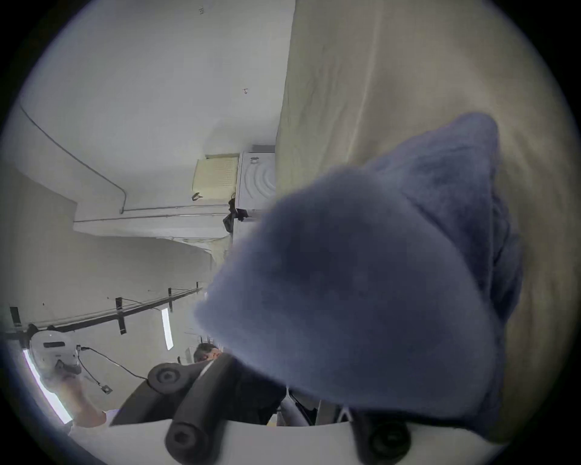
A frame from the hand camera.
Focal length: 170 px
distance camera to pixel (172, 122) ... 3.4 ft.
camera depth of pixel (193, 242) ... 10.8 ft.
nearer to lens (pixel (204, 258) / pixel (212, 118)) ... Pixel (212, 118).
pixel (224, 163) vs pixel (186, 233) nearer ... Pixel (224, 163).
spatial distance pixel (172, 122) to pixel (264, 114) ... 2.6 ft.
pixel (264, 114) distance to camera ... 3.7 ft.
